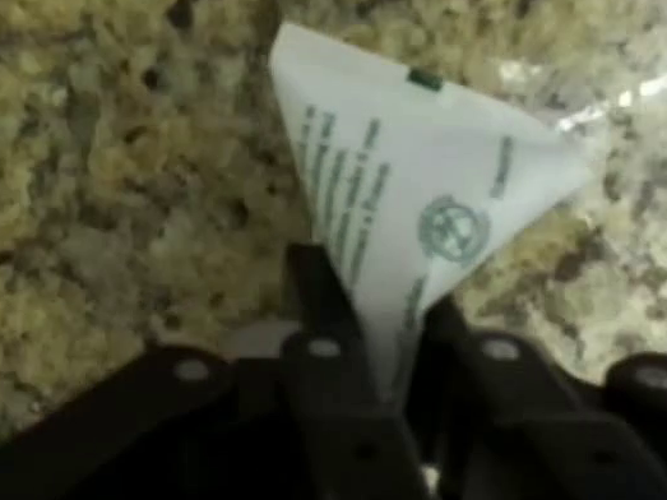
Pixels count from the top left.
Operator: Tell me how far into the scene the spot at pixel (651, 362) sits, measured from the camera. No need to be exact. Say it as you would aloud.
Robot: thirteen centimetres
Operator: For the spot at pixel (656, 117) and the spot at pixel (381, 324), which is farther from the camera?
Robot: the spot at pixel (656, 117)
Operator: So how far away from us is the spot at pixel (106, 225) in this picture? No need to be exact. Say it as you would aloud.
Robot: twenty centimetres
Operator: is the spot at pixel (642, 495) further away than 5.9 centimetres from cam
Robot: yes
